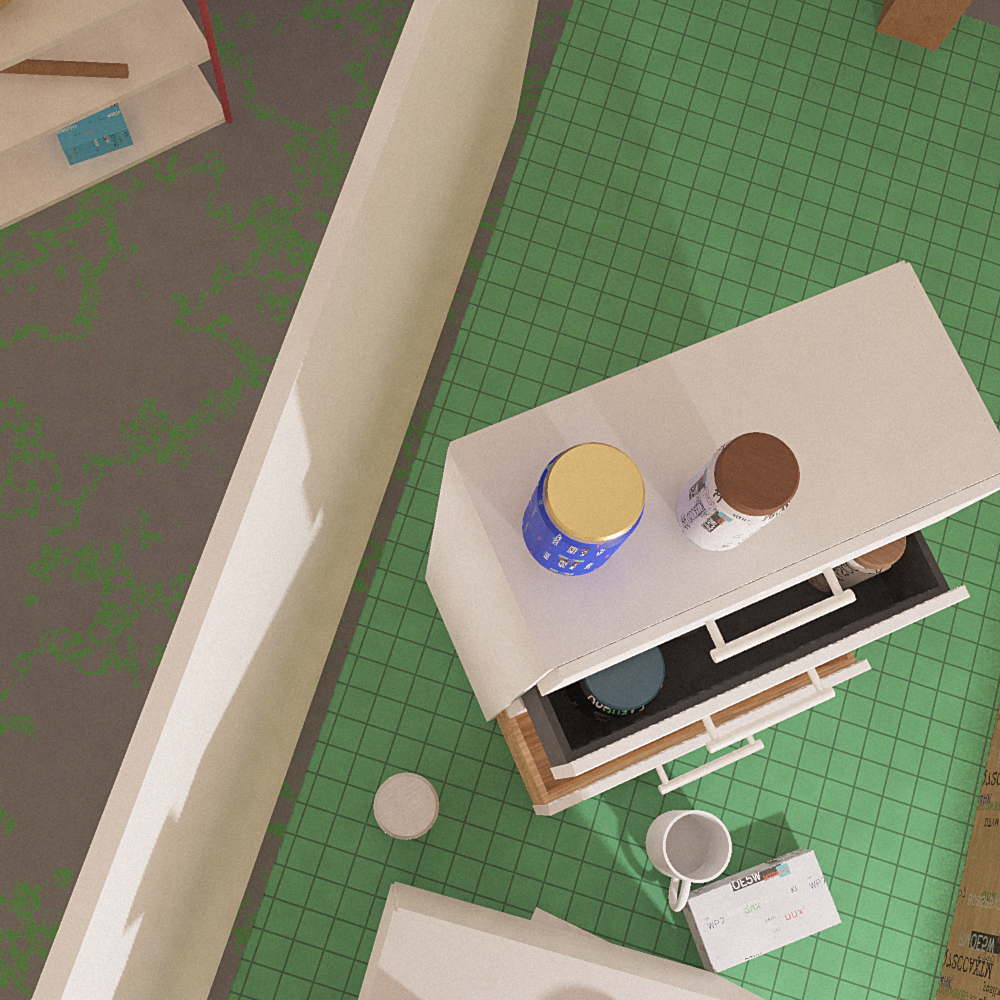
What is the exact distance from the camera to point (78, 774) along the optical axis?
2.230 meters

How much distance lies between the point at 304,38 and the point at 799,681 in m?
1.708

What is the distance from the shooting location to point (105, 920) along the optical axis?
3.364 ft

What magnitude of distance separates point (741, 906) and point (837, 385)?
2.394ft

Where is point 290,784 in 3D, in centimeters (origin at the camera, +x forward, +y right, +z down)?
(225.6, -36.2, 49.1)

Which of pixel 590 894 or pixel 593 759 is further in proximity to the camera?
pixel 590 894

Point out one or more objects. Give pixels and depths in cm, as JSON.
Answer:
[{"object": "box", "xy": [759, 910], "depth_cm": 153.9}, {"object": "mug", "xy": [688, 849], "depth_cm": 159.6}]

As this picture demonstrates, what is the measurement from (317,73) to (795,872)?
1783 millimetres

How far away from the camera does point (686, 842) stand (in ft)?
5.240

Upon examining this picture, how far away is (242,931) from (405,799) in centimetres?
87.7

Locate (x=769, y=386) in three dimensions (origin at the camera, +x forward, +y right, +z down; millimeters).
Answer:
(1083, 224, -94)

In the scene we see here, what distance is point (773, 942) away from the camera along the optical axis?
5.028ft

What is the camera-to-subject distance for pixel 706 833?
160.2cm

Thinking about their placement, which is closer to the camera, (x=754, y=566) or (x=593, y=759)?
(x=754, y=566)

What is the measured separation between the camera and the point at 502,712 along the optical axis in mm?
1521

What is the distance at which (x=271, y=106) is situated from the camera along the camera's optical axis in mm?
2544

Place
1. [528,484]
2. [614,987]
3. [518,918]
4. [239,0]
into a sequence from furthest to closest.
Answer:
[239,0] > [518,918] > [614,987] > [528,484]

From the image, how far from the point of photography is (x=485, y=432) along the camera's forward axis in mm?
1053
